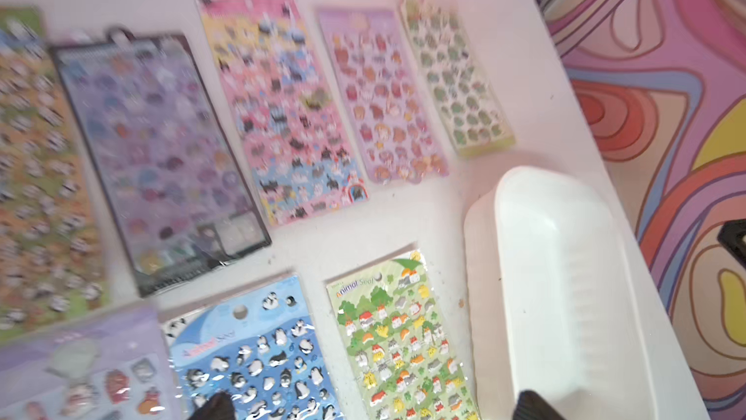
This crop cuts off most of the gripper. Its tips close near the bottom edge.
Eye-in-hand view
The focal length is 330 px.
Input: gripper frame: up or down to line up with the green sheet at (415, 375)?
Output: Down
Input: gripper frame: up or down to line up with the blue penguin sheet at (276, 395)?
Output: Down
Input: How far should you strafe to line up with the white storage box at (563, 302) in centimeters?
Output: Right 21.9 cm
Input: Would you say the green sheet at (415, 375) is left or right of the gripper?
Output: Right
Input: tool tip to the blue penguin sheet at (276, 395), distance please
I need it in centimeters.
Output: 17.6 cm
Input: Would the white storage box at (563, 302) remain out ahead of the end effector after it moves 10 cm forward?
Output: Yep
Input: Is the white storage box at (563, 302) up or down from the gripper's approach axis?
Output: Down
